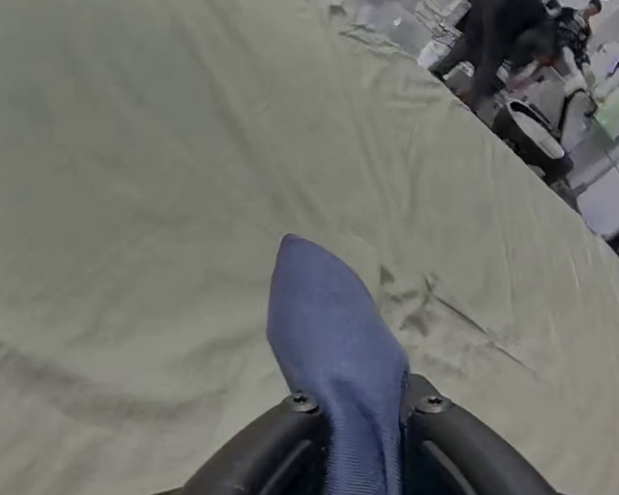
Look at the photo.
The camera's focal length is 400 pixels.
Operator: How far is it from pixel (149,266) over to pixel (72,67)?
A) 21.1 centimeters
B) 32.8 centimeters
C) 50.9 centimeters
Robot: A
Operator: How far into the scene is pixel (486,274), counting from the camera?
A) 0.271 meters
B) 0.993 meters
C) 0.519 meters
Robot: C
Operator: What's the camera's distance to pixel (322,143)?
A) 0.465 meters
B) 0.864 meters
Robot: A
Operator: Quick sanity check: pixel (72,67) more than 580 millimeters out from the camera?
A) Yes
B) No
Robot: B
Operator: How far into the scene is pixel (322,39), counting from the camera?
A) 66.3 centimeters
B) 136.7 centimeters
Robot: A
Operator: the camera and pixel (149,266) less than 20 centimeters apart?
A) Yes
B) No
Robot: B
